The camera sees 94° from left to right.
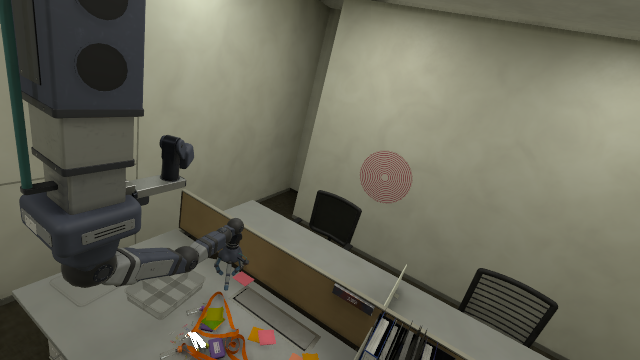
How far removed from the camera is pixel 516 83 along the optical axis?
2.556 meters

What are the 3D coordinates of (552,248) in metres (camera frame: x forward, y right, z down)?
(2.670, 2.090, 0.616)

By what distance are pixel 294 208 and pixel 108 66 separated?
11.608ft

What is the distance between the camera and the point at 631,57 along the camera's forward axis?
2189 mm

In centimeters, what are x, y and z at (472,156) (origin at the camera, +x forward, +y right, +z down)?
(283.6, 145.6, -22.4)

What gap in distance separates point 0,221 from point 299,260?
1.895 meters

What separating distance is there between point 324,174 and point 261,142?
0.900 meters

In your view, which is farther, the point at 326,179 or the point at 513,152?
the point at 326,179

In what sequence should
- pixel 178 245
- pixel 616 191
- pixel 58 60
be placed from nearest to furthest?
pixel 58 60
pixel 178 245
pixel 616 191

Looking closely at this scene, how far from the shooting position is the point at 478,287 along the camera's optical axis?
6.662 feet

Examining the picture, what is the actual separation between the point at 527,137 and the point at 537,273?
1272 mm

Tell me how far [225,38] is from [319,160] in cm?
166.3

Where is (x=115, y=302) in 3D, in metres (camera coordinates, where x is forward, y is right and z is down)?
(1.396, -0.962, 0.576)

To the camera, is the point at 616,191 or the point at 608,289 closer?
the point at 616,191

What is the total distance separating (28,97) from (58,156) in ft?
0.363

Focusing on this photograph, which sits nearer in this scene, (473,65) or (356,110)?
(473,65)

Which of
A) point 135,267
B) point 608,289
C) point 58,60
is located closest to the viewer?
point 58,60

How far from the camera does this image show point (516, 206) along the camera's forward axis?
8.992 ft

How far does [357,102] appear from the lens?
328.7 cm

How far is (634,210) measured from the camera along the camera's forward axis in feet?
7.710

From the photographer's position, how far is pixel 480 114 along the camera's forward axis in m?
2.733

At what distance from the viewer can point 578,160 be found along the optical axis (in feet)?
8.060

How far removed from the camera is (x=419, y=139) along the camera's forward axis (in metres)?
3.043
